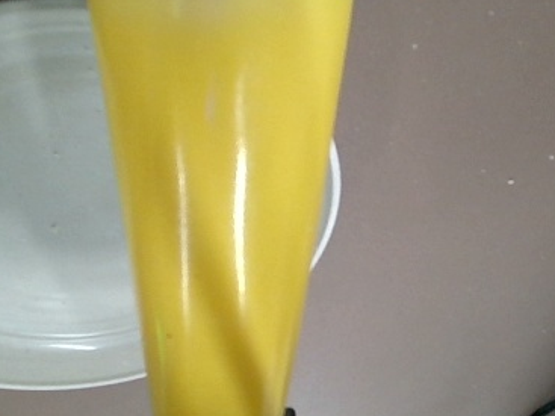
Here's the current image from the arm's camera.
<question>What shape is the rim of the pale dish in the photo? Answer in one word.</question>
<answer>Round</answer>
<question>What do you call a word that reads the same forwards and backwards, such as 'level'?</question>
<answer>A palindrome</answer>
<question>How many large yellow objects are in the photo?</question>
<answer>Just one</answer>
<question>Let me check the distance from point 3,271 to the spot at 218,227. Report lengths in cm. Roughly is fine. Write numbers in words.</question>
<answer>nineteen centimetres</answer>
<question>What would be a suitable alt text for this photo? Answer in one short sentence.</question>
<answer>A shiny yellow object partly blocks the view of a pale round dish on a brownish-grey surface.</answer>
